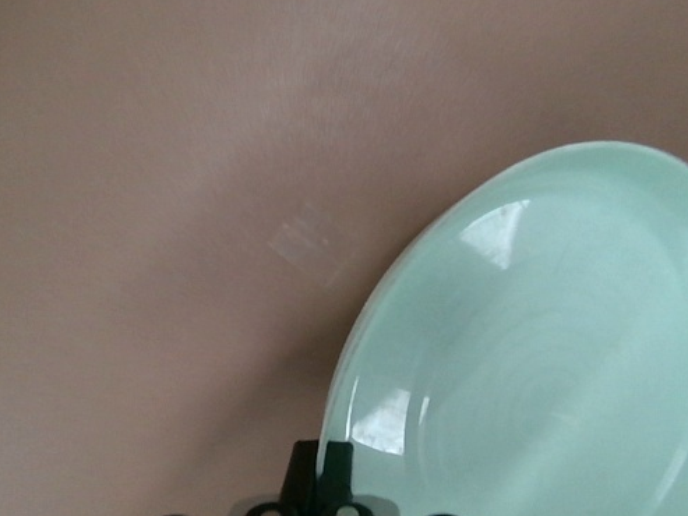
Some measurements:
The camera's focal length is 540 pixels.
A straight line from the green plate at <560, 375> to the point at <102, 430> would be 18.9 cm long.
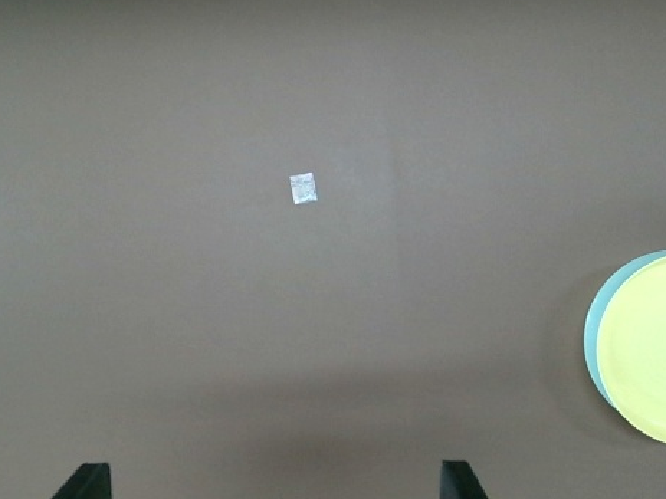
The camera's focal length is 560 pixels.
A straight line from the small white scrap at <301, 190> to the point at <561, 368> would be 31.5 cm long.
